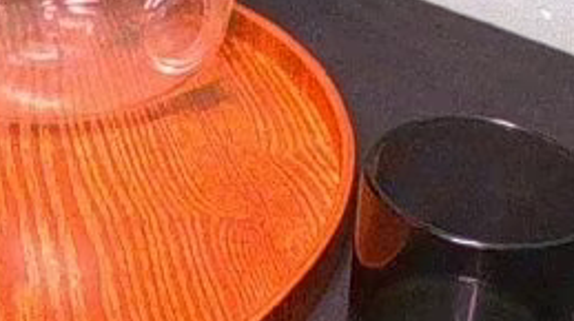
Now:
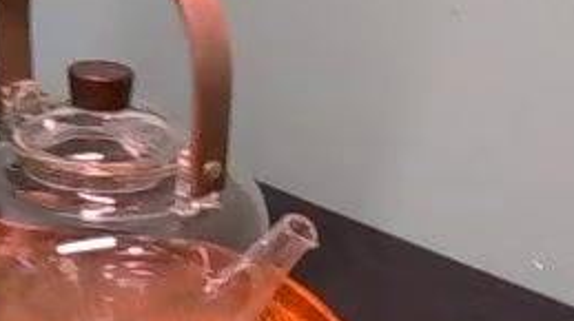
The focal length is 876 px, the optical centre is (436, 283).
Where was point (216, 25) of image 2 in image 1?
out of view
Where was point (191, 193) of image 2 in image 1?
out of view
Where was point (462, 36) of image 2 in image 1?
out of view
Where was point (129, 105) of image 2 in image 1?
out of view
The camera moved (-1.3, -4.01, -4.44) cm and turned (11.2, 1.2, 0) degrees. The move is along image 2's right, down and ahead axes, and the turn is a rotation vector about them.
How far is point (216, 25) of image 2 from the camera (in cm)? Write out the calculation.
In image 1: out of view, so can't triangulate
Depth by eye ≈ 32.6 cm
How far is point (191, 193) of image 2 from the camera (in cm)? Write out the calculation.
In image 1: out of view, so can't triangulate
Depth by eye ≈ 35.1 cm
